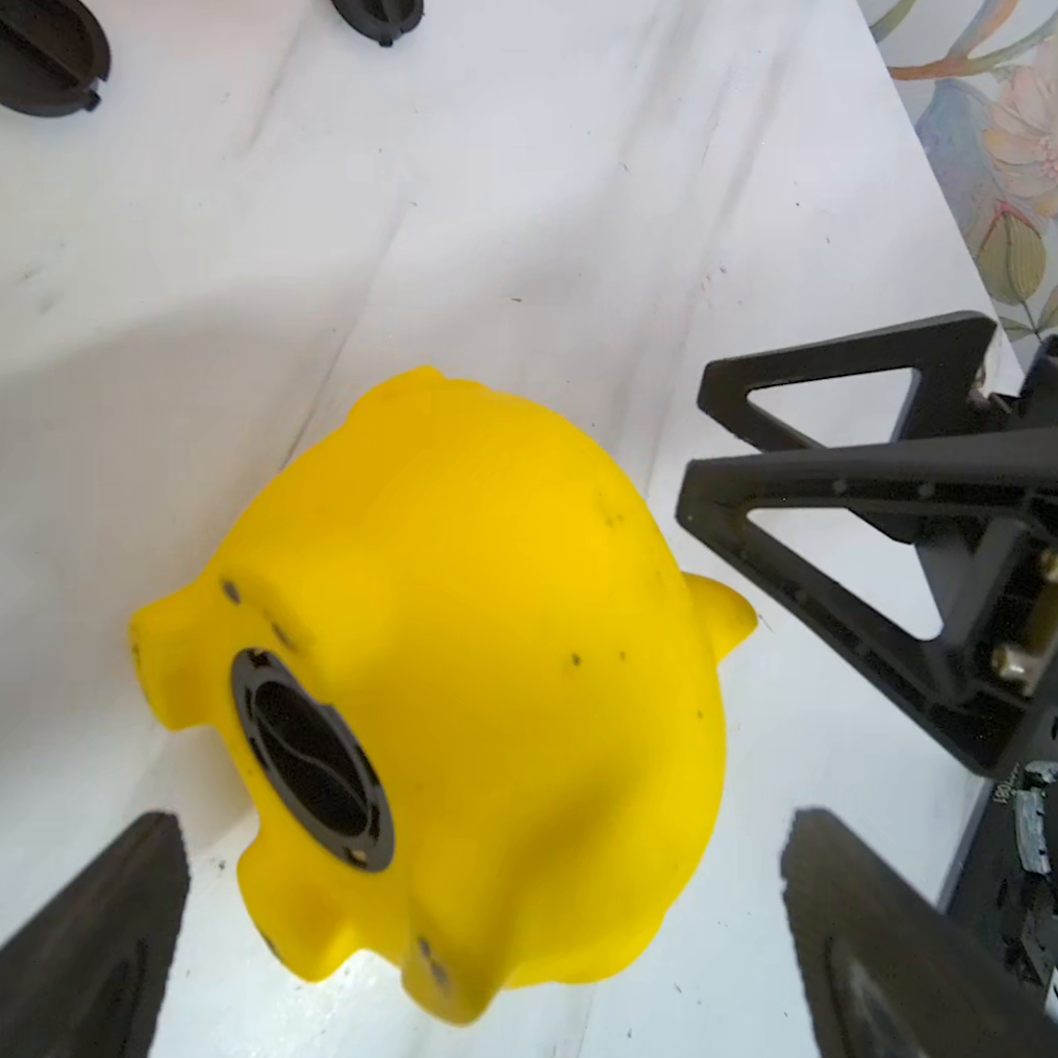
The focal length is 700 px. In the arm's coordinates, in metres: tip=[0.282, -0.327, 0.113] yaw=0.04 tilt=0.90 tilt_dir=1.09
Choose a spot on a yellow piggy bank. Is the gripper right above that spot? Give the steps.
Yellow piggy bank: at (446, 644)
Where the gripper would land: (430, 830)
Gap right in the picture ~ -0.002 m
Gap up in the picture ~ 0.026 m
Picture right, in the arm's axes = (cos(yaw), sin(yaw)) = (cos(0.04), sin(0.04)) = (0.999, 0.040)
Picture up, in the arm's axes = (-sin(yaw), cos(yaw)) = (-0.040, 0.999)
Move = gap right * picture right + gap up * picture up = -0.002 * (0.999, 0.040) + 0.026 * (-0.040, 0.999) = (-0.003, 0.026) m
Goal = tip + move = (0.282, -0.327) + (-0.003, 0.026) = (0.279, -0.301) m
Length of the move = sqrt((-0.003)**2 + 0.026**2) = 0.026 m
Lined up (within 0.02 m)? 0.026 >= 0.02, so no
